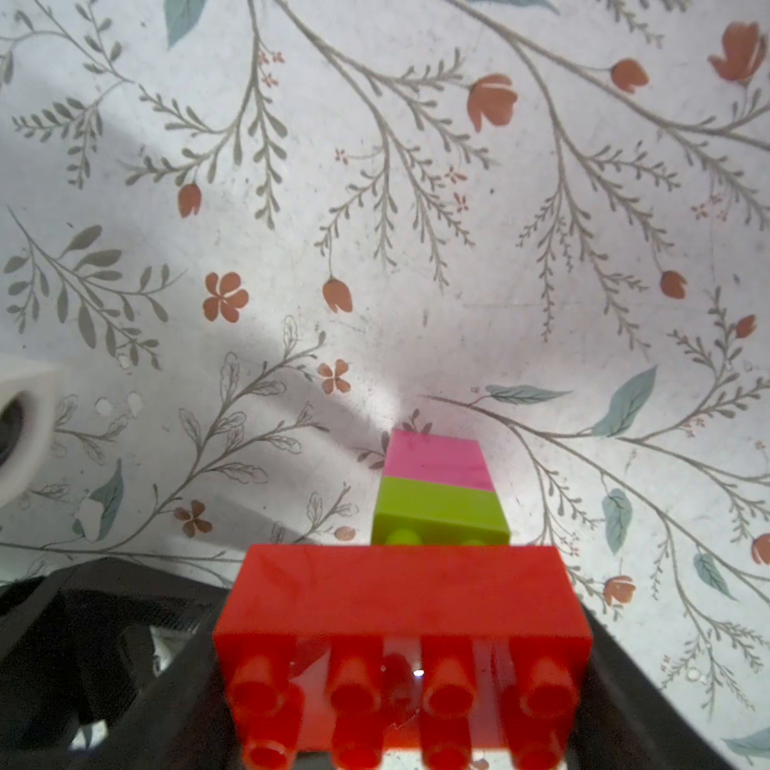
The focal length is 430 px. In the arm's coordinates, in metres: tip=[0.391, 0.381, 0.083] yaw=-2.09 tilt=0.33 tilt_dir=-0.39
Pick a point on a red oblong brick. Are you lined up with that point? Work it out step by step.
Red oblong brick: pixel (403, 600)
Where the gripper would land: (404, 622)
Offset right in the image ≈ 0.001 m
Offset up in the image ≈ 0.017 m
Image right, in the arm's axes = (cos(yaw), sin(yaw)) = (cos(-2.09), sin(-2.09)) = (-0.496, -0.868)
Image up, in the arm's axes = (-sin(yaw), cos(yaw)) = (0.868, -0.496)
Move = offset right × image right + offset up × image up = 0.001 × (-0.496, -0.868) + 0.017 × (0.868, -0.496) = (0.014, -0.009) m
New position = tip + move = (0.391, 0.381) + (0.014, -0.009) = (0.405, 0.372) m
Distance to move = √(0.014² + (-0.009)²) = 0.017 m
Lined up (within 0.02 m)? 0.017 < 0.02, so yes
